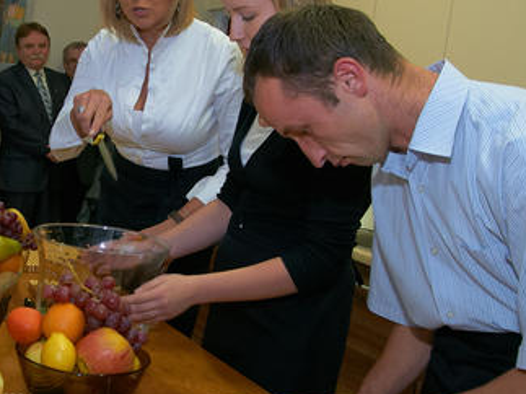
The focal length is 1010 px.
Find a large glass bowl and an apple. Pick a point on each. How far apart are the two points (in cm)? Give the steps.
Large glass bowl: at (96, 254), depth ≈ 187.1 cm
Apple: at (105, 352), depth ≈ 163.4 cm
Difference in the image plane ≈ 15.0 cm
Depth difference = 187.1 − 163.4 = 23.7 cm
Distance = √(difference in the image plane² + depth difference²) = √(15.0² + 23.7²) = 28.0 cm
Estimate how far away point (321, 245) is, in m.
2.073
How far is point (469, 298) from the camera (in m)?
1.688
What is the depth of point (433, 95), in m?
1.659
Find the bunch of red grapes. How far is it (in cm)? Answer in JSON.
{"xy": [96, 305], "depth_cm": 171.4}
